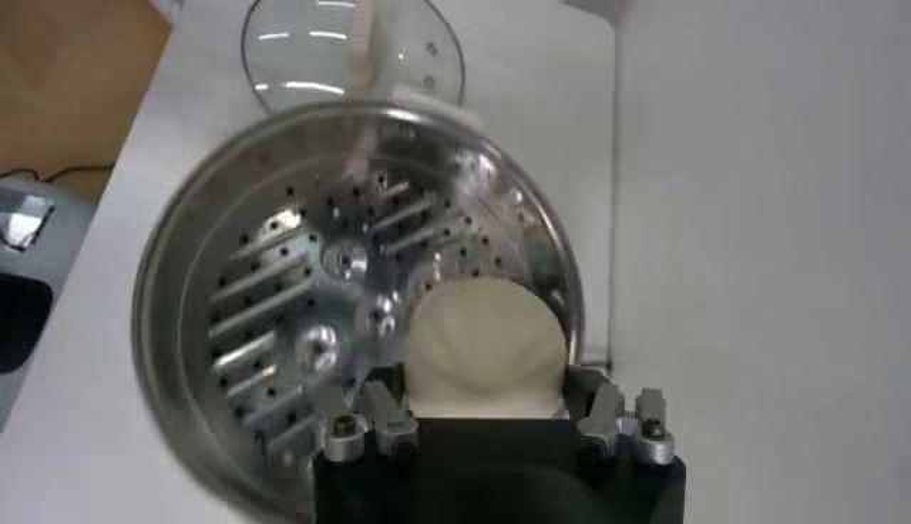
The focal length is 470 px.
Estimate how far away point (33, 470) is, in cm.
41.0
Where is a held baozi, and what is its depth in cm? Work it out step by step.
Location: (480, 345)
Opposite edges: (409, 346), (566, 348)
Size in the image = √((566 - 409)² + (348 - 346)²) = 157 px
Real size ≈ 7.6 cm
Distance from the camera = focal length × real size / size in the image = 470 × 7.6 / 157 = 22.8 cm
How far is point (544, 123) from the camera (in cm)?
66.2
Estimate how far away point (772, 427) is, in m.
0.370
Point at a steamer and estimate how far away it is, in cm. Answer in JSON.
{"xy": [272, 305], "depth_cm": 36.2}
